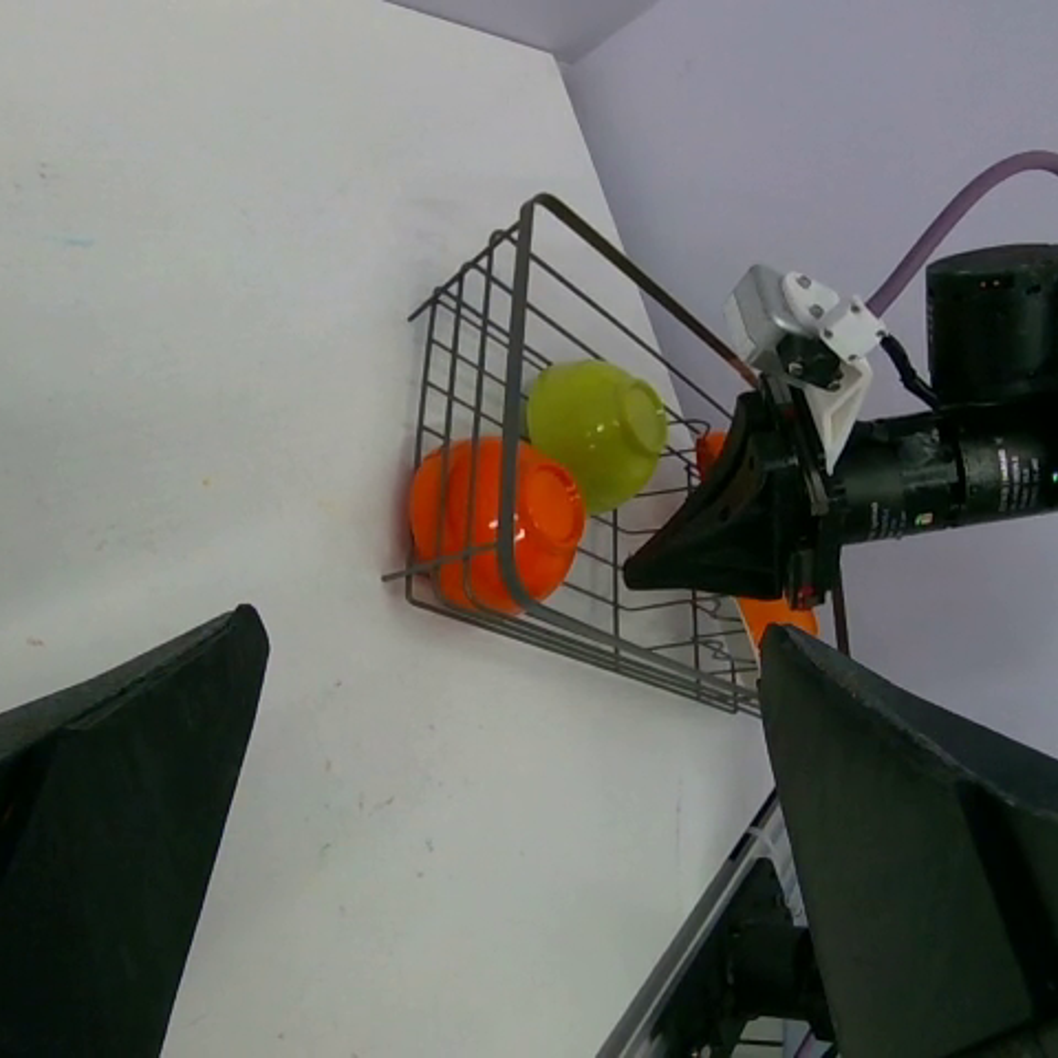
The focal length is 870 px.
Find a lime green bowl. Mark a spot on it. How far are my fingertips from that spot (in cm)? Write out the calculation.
Where the fingertips would meet: at (509, 637), depth ≈ 14.9 cm
Lime green bowl: at (598, 419), depth ≈ 56.4 cm
Ahead = object depth - fingertip depth = 56.4 - 14.9 = 41.5 cm
Right of the fingertips ≈ 4.2 cm
Down from the fingertips ≈ -9.2 cm
Distance = √(ahead² + right² + down²) = √(41.5² + 4.2² + (-9.2)²) = 42.7 cm
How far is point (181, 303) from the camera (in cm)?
42.2
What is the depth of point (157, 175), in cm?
42.8
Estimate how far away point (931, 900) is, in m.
0.082
